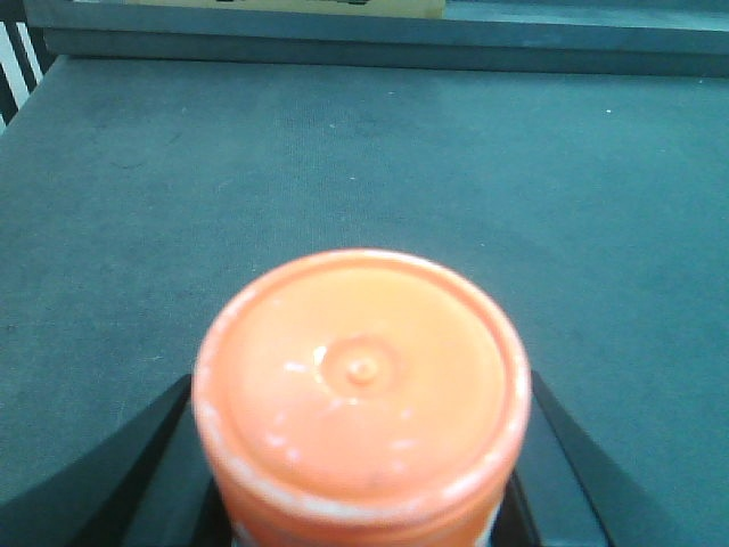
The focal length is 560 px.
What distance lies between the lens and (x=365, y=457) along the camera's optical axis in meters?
0.074

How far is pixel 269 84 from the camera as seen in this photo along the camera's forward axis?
0.799 meters

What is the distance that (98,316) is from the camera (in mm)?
490

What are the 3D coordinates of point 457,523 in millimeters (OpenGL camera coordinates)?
(14, -35, -73)

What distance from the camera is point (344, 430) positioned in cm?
7.7

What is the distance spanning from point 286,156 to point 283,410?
2.020ft

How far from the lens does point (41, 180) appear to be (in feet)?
2.061

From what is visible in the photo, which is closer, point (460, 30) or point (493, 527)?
point (493, 527)

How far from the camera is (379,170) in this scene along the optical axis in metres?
0.668

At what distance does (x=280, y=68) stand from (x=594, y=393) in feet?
2.009

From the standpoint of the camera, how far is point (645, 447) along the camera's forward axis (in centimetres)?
42.5

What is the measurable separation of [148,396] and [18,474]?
9.4cm

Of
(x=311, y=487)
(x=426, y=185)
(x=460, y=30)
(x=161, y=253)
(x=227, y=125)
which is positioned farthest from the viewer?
(x=460, y=30)

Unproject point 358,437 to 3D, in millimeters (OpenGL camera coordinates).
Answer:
(1, -25, -76)

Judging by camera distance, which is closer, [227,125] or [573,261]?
[573,261]

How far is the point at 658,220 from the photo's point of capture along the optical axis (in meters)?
0.633

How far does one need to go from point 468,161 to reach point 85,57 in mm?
572

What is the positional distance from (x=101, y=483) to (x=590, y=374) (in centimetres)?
46.5

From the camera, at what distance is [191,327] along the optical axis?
48.2 centimetres

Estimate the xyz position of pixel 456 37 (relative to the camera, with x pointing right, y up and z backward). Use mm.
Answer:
(153, 306, -827)

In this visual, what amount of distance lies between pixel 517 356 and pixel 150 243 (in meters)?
0.522

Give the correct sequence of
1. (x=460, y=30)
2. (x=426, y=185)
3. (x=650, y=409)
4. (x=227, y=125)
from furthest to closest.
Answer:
1. (x=460, y=30)
2. (x=227, y=125)
3. (x=426, y=185)
4. (x=650, y=409)

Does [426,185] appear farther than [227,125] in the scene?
No
